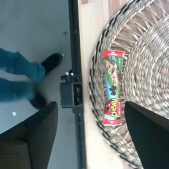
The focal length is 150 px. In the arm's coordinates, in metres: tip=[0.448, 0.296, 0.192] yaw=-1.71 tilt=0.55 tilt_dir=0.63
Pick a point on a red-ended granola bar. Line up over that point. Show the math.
Red-ended granola bar: at (113, 87)
Spot straight below the gripper: (126, 96)
Offset right in the image ≈ -0.017 m
Offset up in the image ≈ 0.016 m
Image right, in the arm's axes = (cos(yaw), sin(yaw)) = (cos(-1.71), sin(-1.71)) = (-0.139, -0.990)
Image up, in the arm's axes = (-sin(yaw), cos(yaw)) = (0.990, -0.139)
Move = offset right × image right + offset up × image up = -0.017 × (-0.139, -0.990) + 0.016 × (0.990, -0.139) = (0.018, 0.015) m
New position = tip + move = (0.448, 0.296) + (0.018, 0.015) = (0.466, 0.311) m
Distance to move = √(0.018² + 0.015²) = 0.023 m
Lined up before the move (within 0.02 m)? 0.023 ≥ 0.02, so no
